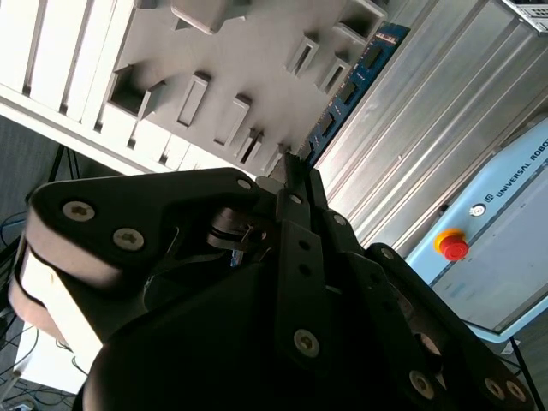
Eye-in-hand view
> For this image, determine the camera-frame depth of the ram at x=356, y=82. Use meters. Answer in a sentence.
Looking through the camera, the ram at x=356, y=82 is about 0.145 meters away.
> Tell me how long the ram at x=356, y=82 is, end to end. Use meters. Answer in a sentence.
The true length of the ram at x=356, y=82, not its pixel size, is 0.061 meters.
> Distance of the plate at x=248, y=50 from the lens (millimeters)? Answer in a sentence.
The z-distance from the camera to the plate at x=248, y=50 is 330 millimeters.
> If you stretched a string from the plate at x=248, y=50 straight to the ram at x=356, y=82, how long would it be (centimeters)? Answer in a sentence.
As the crow flies, the plate at x=248, y=50 to the ram at x=356, y=82 is 21.7 centimeters.
